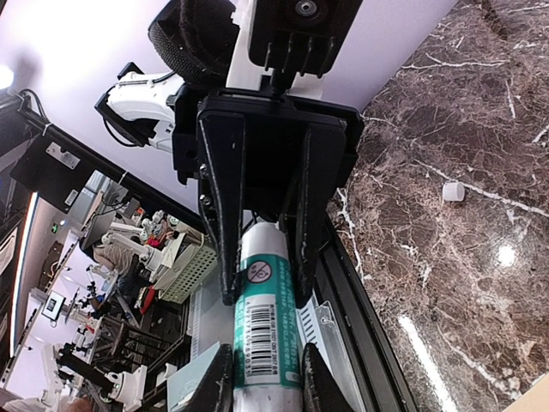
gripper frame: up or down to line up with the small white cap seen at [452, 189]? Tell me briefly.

Move the gripper down.

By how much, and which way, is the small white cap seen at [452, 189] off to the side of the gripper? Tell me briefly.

It comes to 0.228 m right.

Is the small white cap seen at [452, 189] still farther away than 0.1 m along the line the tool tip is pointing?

Yes

